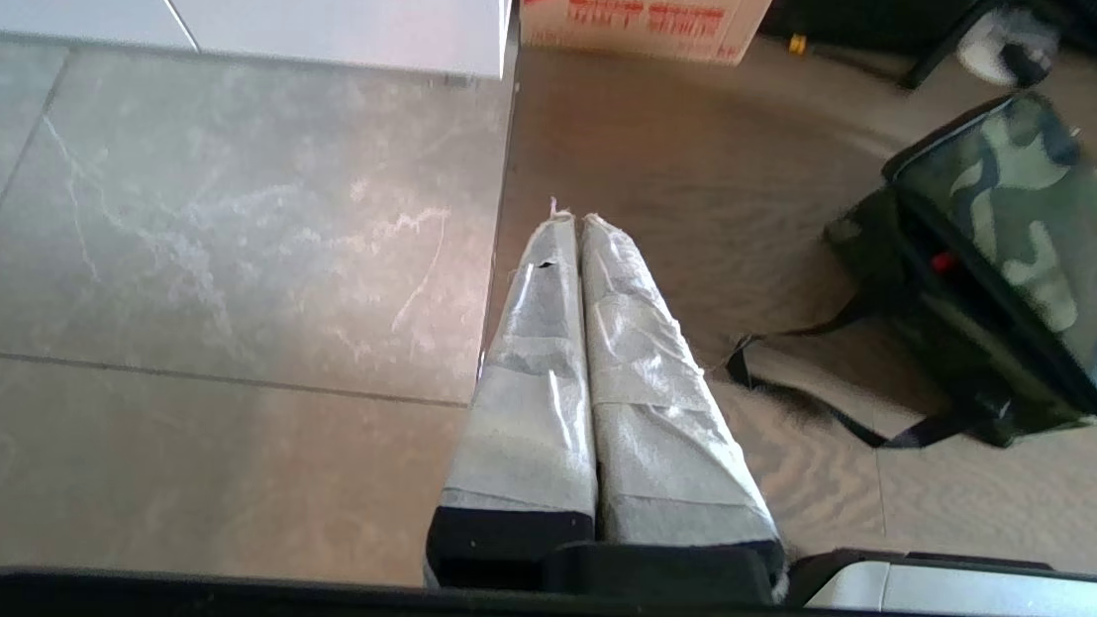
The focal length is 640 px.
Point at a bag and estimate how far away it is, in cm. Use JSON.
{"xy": [992, 254], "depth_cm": 59.2}
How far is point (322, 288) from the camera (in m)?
0.73
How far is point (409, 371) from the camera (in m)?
0.70
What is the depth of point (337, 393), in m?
0.69
